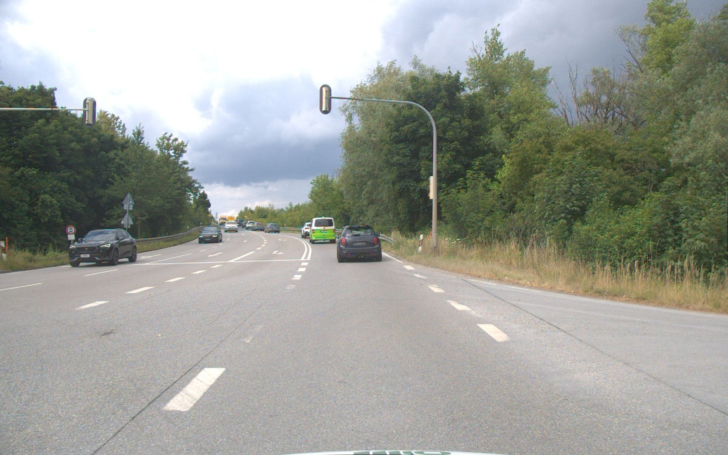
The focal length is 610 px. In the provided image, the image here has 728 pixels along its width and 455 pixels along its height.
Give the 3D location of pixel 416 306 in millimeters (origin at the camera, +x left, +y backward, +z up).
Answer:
(-861, -11441, -1478)

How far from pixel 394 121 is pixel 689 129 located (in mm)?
19565

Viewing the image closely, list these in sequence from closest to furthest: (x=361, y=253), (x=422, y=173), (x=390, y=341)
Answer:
(x=390, y=341) < (x=361, y=253) < (x=422, y=173)

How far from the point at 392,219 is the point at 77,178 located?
88.8 ft

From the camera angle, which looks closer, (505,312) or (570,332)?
(570,332)

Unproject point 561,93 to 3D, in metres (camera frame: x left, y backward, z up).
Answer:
(-14.11, -45.14, 9.19)

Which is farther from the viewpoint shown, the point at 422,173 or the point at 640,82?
the point at 422,173

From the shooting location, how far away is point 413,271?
19.0m

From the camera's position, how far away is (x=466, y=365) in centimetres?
673

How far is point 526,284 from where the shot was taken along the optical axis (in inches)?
631

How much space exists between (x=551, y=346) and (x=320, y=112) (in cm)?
1715

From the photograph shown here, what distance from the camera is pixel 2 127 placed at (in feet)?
154

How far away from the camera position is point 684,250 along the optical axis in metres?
15.0

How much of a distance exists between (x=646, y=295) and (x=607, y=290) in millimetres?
810

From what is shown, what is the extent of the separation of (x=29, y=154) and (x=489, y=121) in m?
37.2

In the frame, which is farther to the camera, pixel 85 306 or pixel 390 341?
pixel 85 306

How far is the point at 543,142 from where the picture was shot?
35997mm

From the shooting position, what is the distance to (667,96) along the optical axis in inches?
1133

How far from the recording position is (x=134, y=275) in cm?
2014

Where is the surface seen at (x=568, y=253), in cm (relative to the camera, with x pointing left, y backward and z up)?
(-548, -1695, -78)

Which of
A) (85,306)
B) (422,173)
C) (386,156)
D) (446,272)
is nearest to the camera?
(85,306)

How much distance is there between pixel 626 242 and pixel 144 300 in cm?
1154

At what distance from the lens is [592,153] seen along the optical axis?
23.8m
